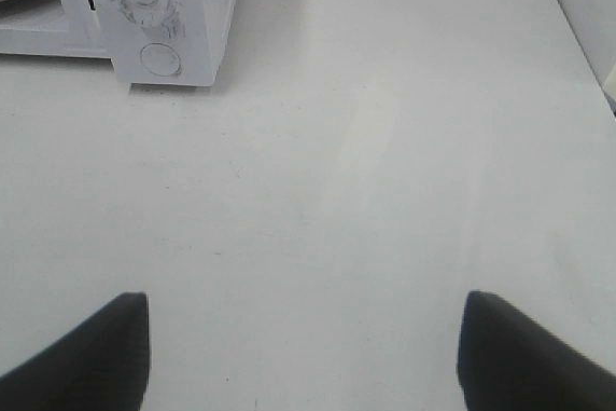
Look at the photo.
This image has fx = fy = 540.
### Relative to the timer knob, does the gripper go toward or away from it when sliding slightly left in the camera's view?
Toward.

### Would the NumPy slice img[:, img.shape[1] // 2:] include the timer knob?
No.

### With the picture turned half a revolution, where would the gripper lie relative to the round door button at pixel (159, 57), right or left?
Left.

